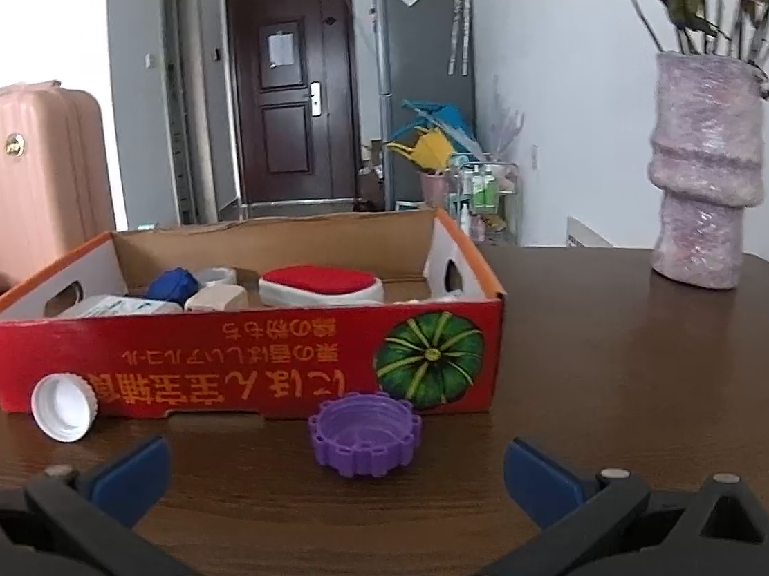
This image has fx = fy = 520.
To have a horizontal scan of the image reach the purple toothed cap @ (364,436) before the white ribbed cap @ (63,408), should it begin at the left or right edge?

right

Drawing a vertical line through the white ribbed cap @ (63,408), how many of the purple toothed cap @ (364,436) and the white ribbed cap @ (63,408) lie strictly to its left in the picture: none or one?

none

